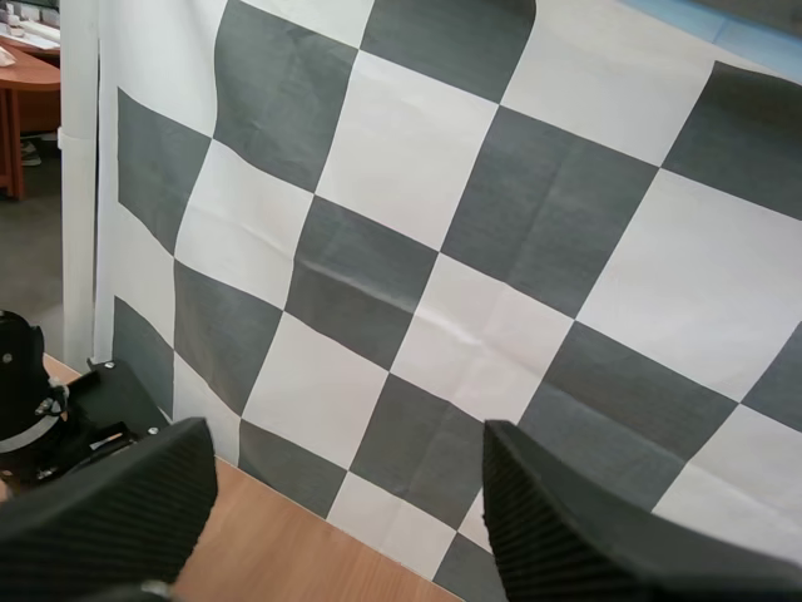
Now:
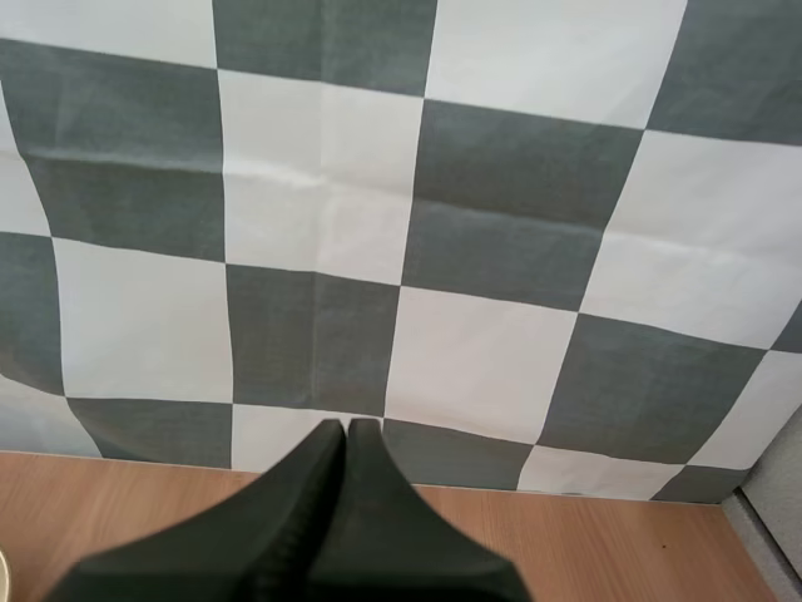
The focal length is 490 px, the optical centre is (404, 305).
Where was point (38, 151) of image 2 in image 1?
[305, 261]
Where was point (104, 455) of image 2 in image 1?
[241, 468]
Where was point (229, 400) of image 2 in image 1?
[347, 467]
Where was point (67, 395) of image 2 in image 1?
[242, 417]
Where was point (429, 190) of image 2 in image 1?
[556, 379]
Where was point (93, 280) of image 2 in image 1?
[296, 347]
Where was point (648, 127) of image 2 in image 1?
[742, 402]
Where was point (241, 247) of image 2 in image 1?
[404, 365]
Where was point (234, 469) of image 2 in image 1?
[328, 521]
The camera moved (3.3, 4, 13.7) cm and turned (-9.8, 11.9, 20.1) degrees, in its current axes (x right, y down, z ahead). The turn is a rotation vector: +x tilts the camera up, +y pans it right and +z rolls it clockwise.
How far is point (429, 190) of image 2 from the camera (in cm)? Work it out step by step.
Match in image 1: (556, 379)
Lens distortion: small
Without the rotation = (556, 379) rotated by (9.8, -11.9, -20.1) degrees = (452, 258)
Parallax in y = 258 - 190 = 68 px
Pixels from centre = 258 - 305 = -47 px
Depth = (focal length · move down - pixels from centre · move ahead) / parallax = (490 · 4 - (-47) · 13.7) / 68 = (1960 - (-643.9)) / 68 = 2603.9 / 68 = 38.3 cm
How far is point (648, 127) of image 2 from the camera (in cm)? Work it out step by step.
Match in image 1: (742, 402)
Lens distortion: small
Without the rotation = (742, 402) rotated by (9.8, -11.9, -20.1) degrees = (608, 221)
Parallax in y = 221 - 127 = 94 px
Pixels from centre = 221 - 305 = -84 px
Depth = (focal length · move down - pixels from centre · move ahead) / parallax = (490 · 4 - (-84) · 13.7) / 94 = (1960 - (-1150.8)) / 94 = 3110.8 / 94 = 33.1 cm
